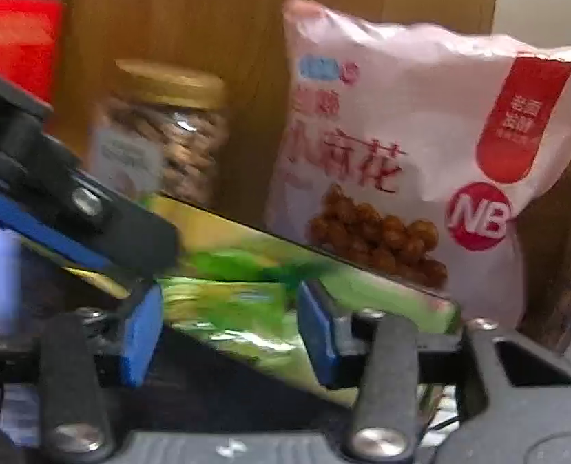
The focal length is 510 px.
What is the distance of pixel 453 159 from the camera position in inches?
12.45

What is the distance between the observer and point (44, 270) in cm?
21.3

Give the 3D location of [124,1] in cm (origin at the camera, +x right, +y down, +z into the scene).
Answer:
(-15.4, -22.2, 44.3)

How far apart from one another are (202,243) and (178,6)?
0.797 feet

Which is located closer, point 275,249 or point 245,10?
point 275,249

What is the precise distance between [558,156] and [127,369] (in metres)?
0.307

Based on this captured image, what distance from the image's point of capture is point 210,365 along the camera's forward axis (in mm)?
186

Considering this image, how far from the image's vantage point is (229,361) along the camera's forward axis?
0.182 meters

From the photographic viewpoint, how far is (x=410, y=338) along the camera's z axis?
0.091 m

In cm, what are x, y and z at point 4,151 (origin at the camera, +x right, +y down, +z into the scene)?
(-6.0, -1.6, 9.8)

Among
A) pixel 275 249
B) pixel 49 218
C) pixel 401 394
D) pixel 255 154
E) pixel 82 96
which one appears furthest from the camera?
pixel 82 96

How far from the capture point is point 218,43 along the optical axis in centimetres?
42.5

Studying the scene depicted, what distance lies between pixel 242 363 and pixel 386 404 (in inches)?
4.57

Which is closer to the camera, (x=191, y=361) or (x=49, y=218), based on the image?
(x=49, y=218)

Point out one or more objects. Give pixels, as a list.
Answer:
- box (380, 301)

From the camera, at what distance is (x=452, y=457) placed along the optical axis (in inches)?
2.25

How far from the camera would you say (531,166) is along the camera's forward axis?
30.4 cm

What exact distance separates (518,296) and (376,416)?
301mm
